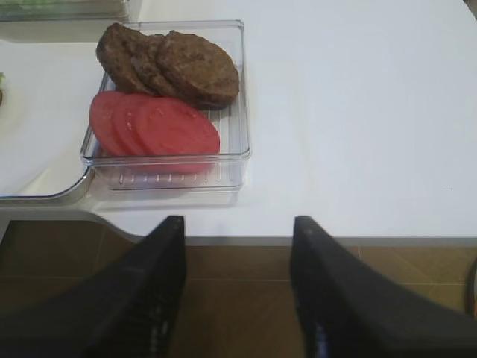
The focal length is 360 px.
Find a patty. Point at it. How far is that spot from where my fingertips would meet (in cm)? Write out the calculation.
Where the fingertips would meet: pixel (239, 242), depth ≈ 12.2 cm
Patty: pixel (201, 70), depth ≈ 36.3 cm
Ahead = object depth − fingertip depth = 36.3 − 12.2 = 24.1 cm
Right of the fingertips ≈ -3.8 cm
Down from the fingertips ≈ -12.2 cm
Total distance = √(ahead² + right² + down²) = √(24.1² + (-3.8)² + (-12.2)²) = 27.3 cm
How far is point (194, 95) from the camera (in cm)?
34.7
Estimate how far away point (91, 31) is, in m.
0.45
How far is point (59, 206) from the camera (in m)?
0.31
